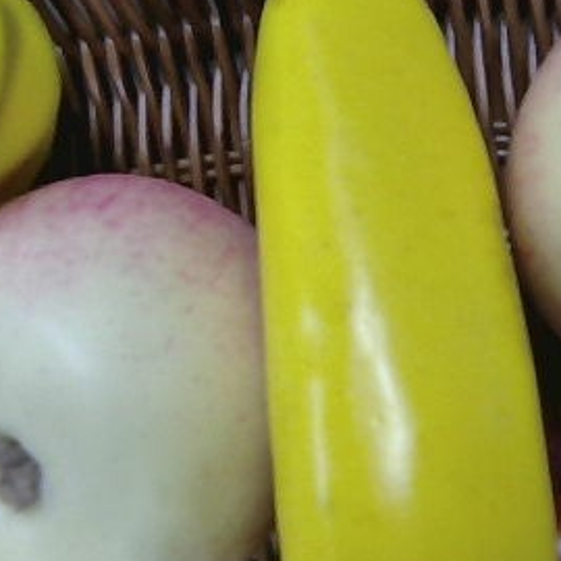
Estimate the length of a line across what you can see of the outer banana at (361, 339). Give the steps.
Physical size ≈ 3.6 cm
Opposite edges: (269, 349), (521, 323)
Size in pixels = sqrt((521 - 269)^2 + (349 - 323)^2) = 253 px
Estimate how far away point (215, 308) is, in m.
0.155
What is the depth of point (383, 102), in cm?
14.0
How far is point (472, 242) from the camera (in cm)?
13.6
